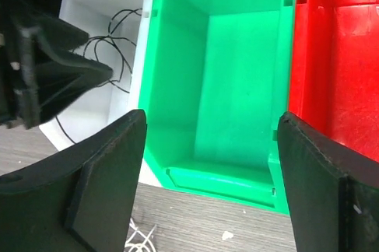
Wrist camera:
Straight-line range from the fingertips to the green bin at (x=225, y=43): 19 centimetres.
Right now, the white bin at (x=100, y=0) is 23 centimetres from the gripper tips.
